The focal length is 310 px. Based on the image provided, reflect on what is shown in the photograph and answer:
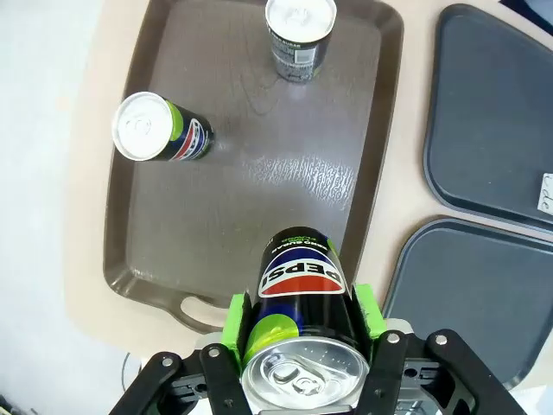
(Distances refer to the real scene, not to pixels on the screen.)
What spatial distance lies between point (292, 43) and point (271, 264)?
0.504ft

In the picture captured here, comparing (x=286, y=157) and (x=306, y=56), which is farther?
(x=286, y=157)

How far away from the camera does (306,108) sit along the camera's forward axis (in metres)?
0.32

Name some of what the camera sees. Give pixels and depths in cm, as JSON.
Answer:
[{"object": "black Pepsi can", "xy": [303, 290], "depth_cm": 12.7}]

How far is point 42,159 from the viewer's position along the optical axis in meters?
0.34

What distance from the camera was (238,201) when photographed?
33.7cm

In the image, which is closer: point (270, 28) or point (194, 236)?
point (270, 28)

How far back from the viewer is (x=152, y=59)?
12.18 inches

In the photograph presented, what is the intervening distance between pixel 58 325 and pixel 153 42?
439mm

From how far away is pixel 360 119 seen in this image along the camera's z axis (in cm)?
31.7

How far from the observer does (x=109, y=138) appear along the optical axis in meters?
0.33

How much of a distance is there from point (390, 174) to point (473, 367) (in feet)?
0.90

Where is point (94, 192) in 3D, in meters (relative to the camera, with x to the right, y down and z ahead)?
(-0.227, -0.024, 0.345)

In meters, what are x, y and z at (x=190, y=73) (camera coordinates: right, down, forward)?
(-0.095, -0.154, 0.314)

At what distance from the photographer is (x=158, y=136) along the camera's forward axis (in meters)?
0.21

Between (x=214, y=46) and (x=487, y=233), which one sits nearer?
(x=214, y=46)

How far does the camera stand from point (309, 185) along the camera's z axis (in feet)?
1.09

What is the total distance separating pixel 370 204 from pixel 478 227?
0.512 ft
